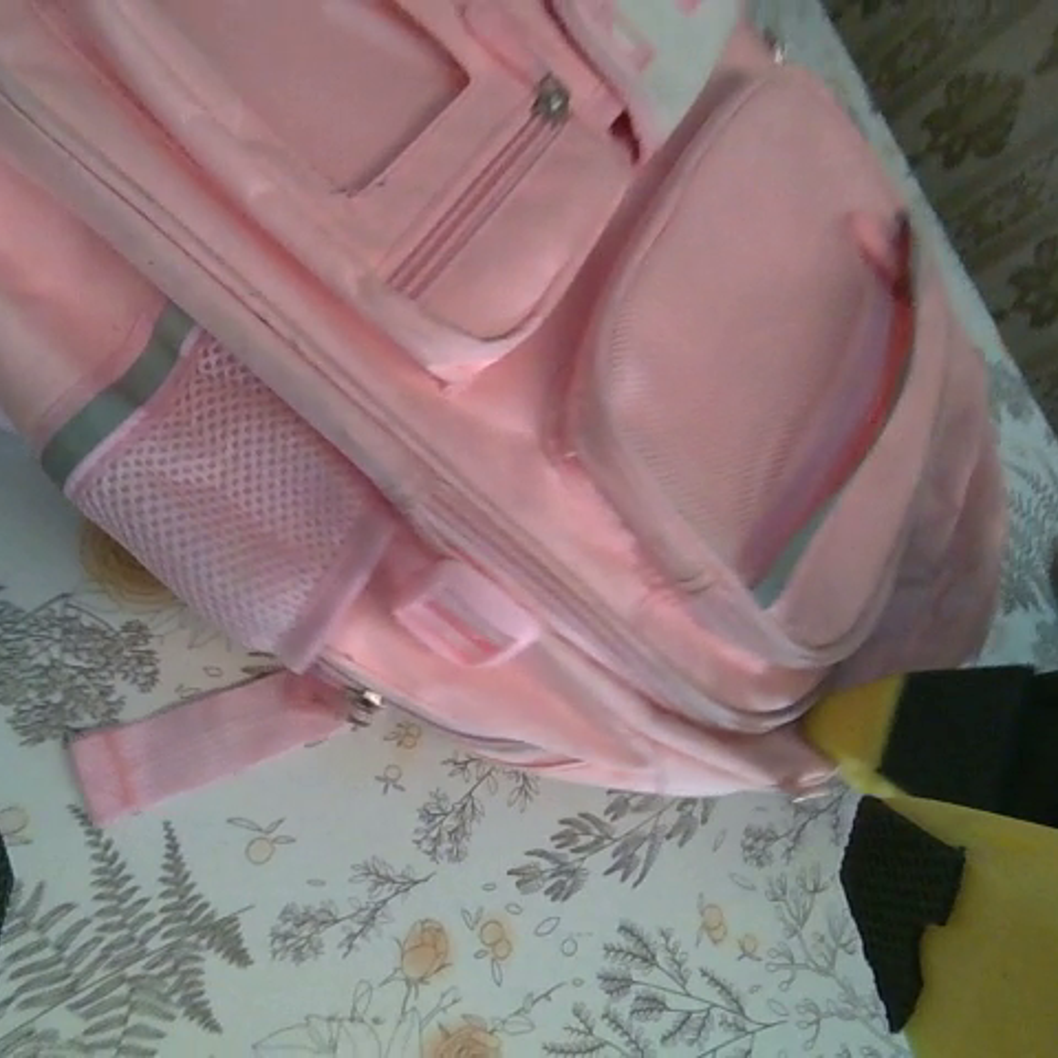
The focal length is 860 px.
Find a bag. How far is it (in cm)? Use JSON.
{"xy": [470, 331], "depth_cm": 20.2}
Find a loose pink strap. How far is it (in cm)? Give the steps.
Position in the image: (192, 739)
Edges: (81, 783), (346, 694)
Span in the image = sqrt((346 - 81)**2 + (783 - 694)**2) = 280 px
Real span ~ 8.8 cm
Depth = focal length * real span / span in the image = 860 * 8.8 / 280 = 27.0 cm
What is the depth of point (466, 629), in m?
0.216
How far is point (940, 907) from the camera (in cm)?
7.9
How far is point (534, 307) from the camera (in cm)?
21.5
